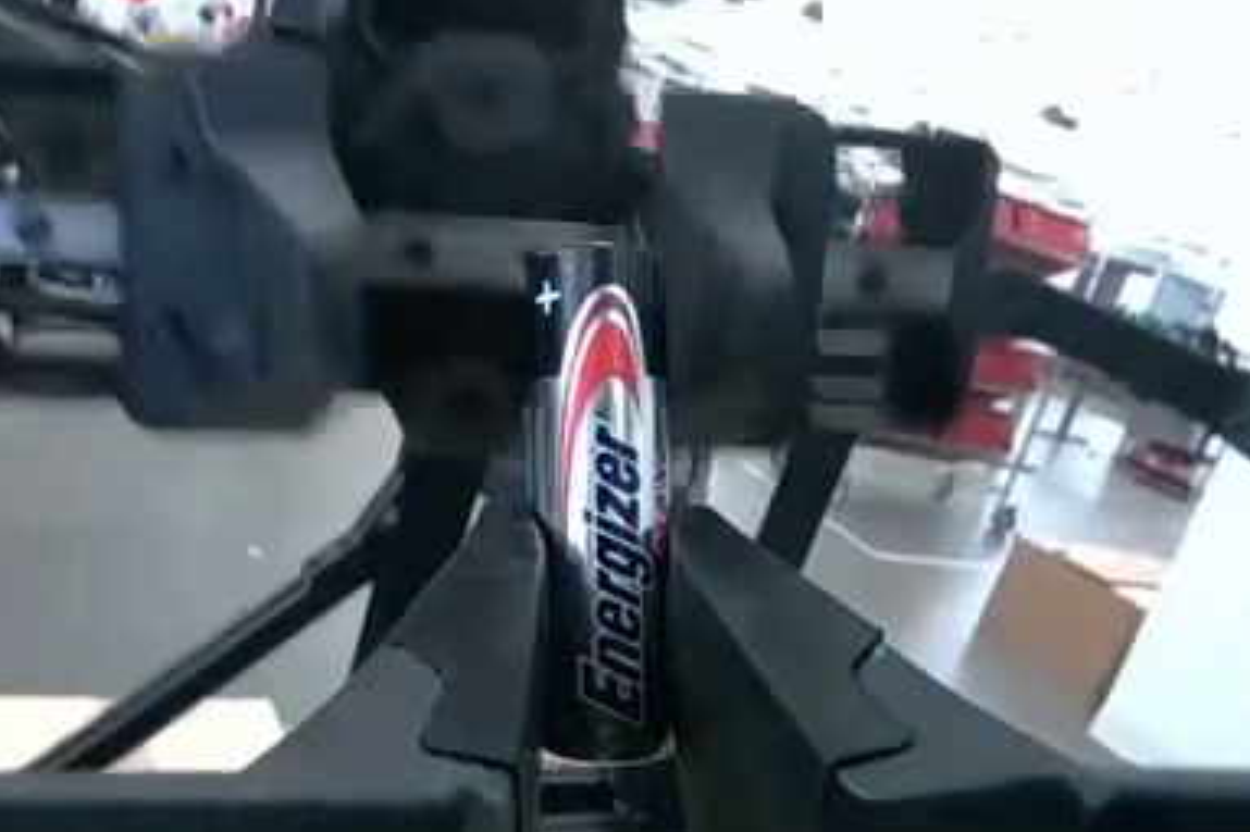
how wide would u say the battery is
Tell me briefly.
Answer:
Looks like 1.2 cm.
Length of the battery? Tell me briefly.
Answer:
Somewhere around 4.7 cm.
